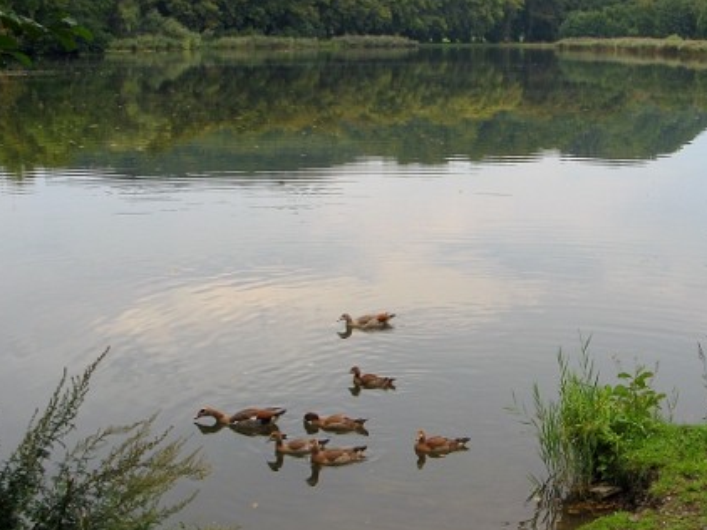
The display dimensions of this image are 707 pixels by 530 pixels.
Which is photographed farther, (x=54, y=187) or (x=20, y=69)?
(x=20, y=69)

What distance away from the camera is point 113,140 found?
99.9 feet

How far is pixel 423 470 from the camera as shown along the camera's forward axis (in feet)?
31.0

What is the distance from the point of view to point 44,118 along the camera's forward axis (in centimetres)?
3513

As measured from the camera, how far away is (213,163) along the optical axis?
2659cm

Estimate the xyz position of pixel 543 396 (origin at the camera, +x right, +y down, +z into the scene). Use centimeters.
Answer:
(205, 142, 1117)

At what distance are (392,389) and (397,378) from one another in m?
0.40

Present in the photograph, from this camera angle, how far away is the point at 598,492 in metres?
8.63

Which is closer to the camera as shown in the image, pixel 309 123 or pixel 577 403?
pixel 577 403

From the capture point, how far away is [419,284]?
15.5 metres

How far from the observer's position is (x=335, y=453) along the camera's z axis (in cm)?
972

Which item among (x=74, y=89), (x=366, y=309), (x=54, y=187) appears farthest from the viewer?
(x=74, y=89)

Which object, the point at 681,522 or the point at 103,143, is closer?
the point at 681,522

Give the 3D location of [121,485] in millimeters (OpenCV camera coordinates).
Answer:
(-1272, 1207, 5707)

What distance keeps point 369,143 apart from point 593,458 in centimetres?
2274

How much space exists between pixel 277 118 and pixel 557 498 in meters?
28.8

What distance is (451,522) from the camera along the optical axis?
8.51 metres

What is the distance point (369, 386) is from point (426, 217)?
358 inches

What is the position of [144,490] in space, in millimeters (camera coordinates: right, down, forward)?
(-1124, 1214, 5609)

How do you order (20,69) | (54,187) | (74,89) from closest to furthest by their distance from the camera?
(54,187)
(74,89)
(20,69)

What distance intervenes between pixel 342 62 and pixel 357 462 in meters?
70.7

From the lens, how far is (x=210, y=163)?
87.2 feet

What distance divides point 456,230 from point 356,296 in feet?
15.3
